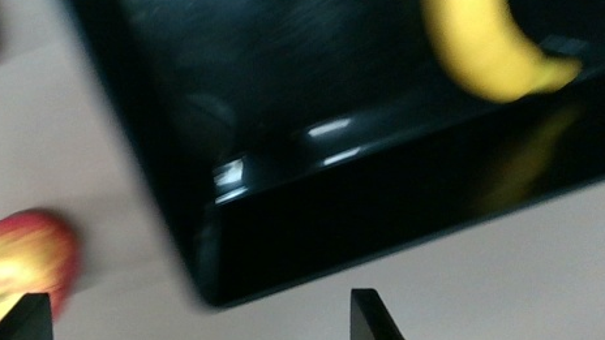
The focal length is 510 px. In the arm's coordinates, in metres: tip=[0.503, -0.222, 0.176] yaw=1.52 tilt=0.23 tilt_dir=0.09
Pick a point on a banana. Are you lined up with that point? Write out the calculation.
Banana: at (483, 50)
Going straight down, the gripper lands at: (210, 120)
Error right in the image ≈ 0.164 m
Error up in the image ≈ 0.048 m
Image right, in the arm's axes = (cos(yaw), sin(yaw)) = (cos(1.52), sin(1.52)) = (0.051, 0.999)
Image up, in the arm's axes = (-sin(yaw), cos(yaw)) = (-0.999, 0.051)
Move = error right × image right + error up × image up = 0.164 × (0.051, 0.999) + 0.048 × (-0.999, 0.051) = (-0.040, 0.166) m
Target = tip + move = (0.503, -0.222) + (-0.040, 0.166) = (0.463, -0.056) m
Distance to move = √((-0.040)² + 0.166²) = 0.171 m
Lined up (within 0.02 m)? 0.171 ≥ 0.02, so no
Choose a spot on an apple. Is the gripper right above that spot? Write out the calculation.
Apple: at (28, 252)
Going straight down, the gripper lands at: (210, 120)
Error right in the image ≈ -0.113 m
Error up in the image ≈ -0.064 m
Image right, in the arm's axes = (cos(yaw), sin(yaw)) = (cos(1.52), sin(1.52)) = (0.051, 0.999)
Image up, in the arm's axes = (-sin(yaw), cos(yaw)) = (-0.999, 0.051)
Move = error right × image right + error up × image up = -0.113 × (0.051, 0.999) + (-0.064) × (-0.999, 0.051) = (0.058, -0.116) m
Target = tip + move = (0.503, -0.222) + (0.058, -0.116) = (0.561, -0.338) m
Distance to move = √(0.058² + (-0.116)²) = 0.130 m
Lined up (within 0.02 m)? 0.130 ≥ 0.02, so no
